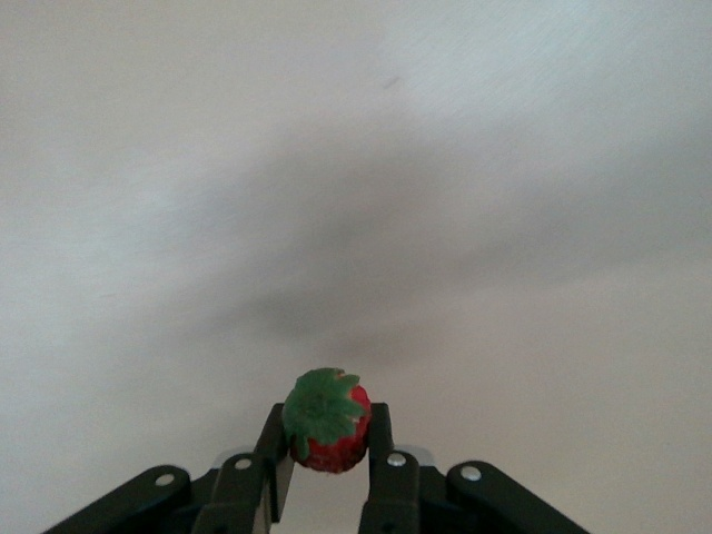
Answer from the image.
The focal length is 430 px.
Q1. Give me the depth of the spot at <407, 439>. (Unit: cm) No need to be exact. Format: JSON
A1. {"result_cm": 29}

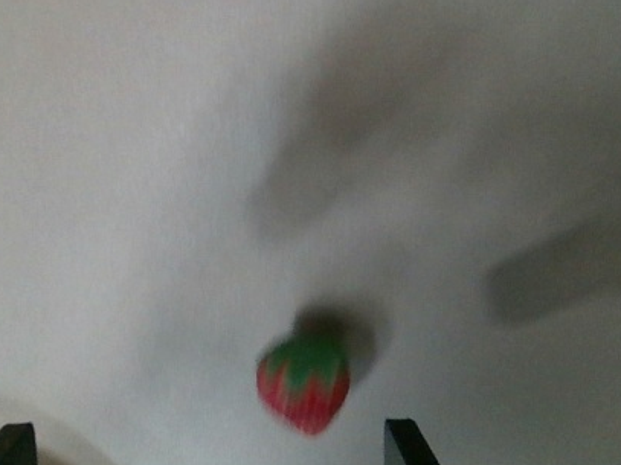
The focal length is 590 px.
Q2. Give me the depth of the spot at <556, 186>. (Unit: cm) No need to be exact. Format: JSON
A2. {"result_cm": 15}

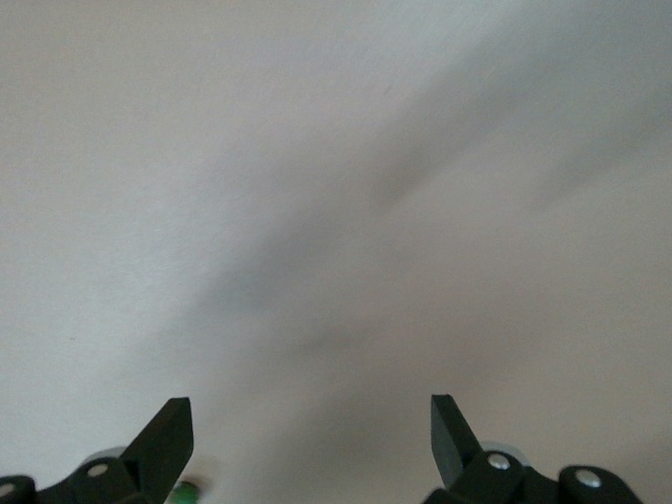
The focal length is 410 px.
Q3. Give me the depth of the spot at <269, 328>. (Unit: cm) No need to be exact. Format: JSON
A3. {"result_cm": 31}

